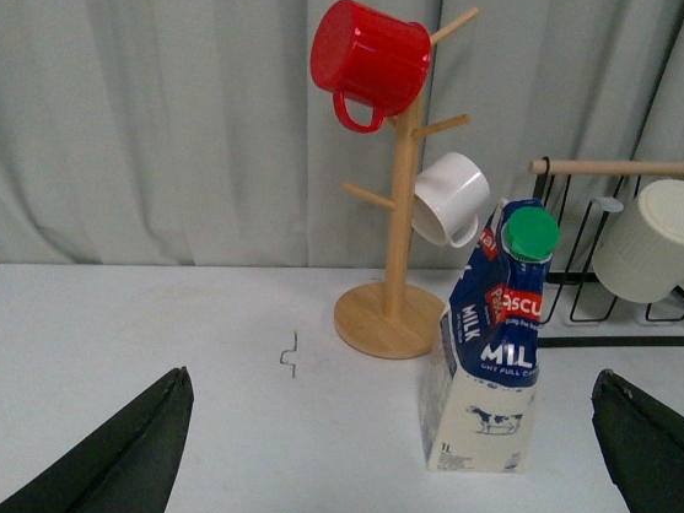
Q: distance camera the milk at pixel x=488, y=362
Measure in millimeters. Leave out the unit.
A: 294
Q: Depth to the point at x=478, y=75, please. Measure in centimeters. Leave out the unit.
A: 47.5
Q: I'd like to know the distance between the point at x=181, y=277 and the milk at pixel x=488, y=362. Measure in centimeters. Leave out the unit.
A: 42.0
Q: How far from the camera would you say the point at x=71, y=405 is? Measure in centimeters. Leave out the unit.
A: 41.8
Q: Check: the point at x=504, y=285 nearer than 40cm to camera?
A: Yep
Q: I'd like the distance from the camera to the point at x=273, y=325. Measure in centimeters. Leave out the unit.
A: 52.0
